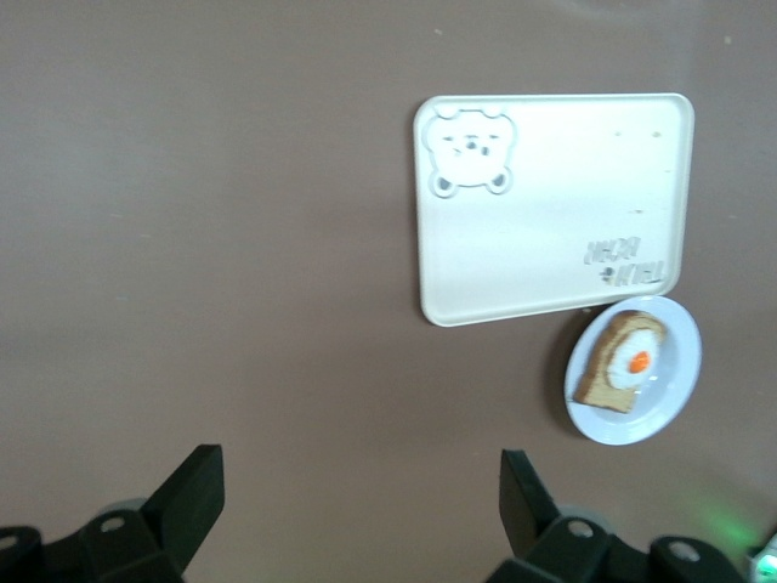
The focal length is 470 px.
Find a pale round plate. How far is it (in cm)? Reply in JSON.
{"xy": [680, 352], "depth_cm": 66.2}
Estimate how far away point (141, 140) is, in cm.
46.1
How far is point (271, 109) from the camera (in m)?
0.48
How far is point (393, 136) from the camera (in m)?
0.52
